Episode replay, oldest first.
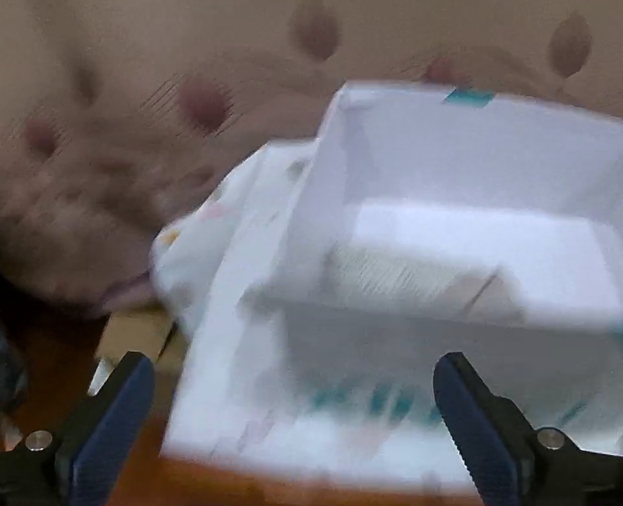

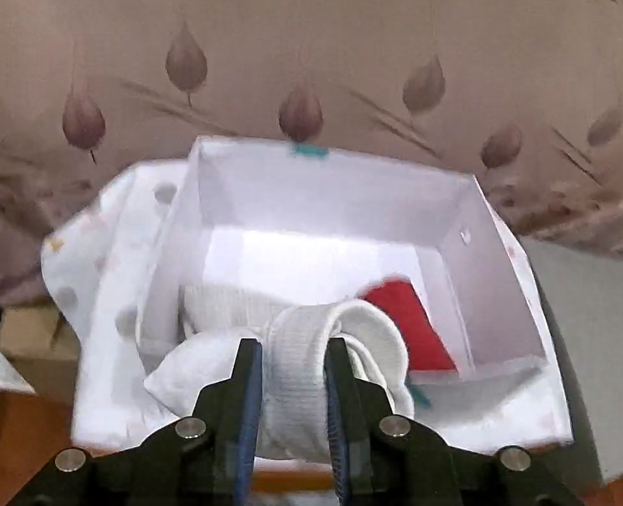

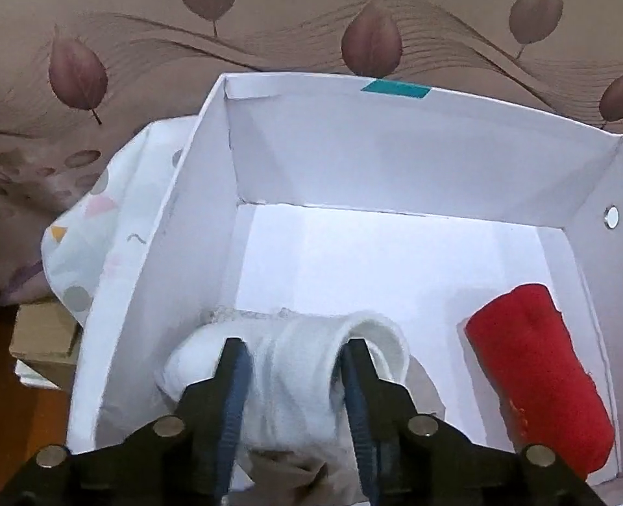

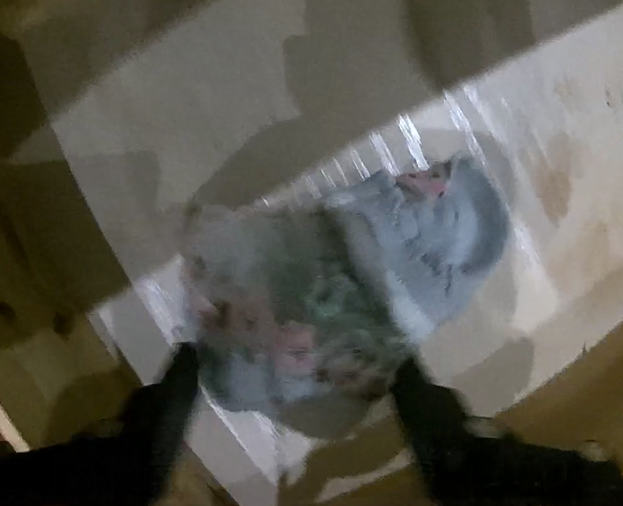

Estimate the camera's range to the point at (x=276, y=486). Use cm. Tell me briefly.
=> It's roughly 15.9 cm from the lens.
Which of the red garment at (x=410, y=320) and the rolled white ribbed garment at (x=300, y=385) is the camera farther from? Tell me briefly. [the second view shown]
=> The red garment, it's more distant.
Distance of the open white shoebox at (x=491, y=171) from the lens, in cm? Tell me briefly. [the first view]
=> Approximately 32.8 cm.
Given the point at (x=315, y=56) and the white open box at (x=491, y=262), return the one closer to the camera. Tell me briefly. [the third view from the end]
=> Pretty sure it's the white open box at (x=491, y=262).
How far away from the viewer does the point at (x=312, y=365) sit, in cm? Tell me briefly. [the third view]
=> 11.9 cm, roughly.
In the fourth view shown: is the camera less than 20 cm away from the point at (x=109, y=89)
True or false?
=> True
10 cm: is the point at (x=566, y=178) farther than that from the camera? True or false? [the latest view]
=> True
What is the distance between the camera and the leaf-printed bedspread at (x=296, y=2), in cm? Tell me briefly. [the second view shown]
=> Around 36.5 cm.
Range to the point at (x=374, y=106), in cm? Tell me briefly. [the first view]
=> Roughly 31.2 cm.
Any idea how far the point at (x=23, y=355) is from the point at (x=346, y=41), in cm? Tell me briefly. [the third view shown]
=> Straight line: 57.9 cm.
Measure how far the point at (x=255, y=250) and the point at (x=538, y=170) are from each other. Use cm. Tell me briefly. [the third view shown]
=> They're about 21.8 cm apart.
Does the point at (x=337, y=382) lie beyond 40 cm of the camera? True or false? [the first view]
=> False
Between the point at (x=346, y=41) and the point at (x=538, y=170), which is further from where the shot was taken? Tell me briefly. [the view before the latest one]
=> The point at (x=346, y=41) is more distant.
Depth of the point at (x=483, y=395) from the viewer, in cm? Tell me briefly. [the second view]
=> It's roughly 28.5 cm from the lens.
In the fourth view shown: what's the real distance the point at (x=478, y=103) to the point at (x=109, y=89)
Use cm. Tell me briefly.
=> Straight line: 14.5 cm.
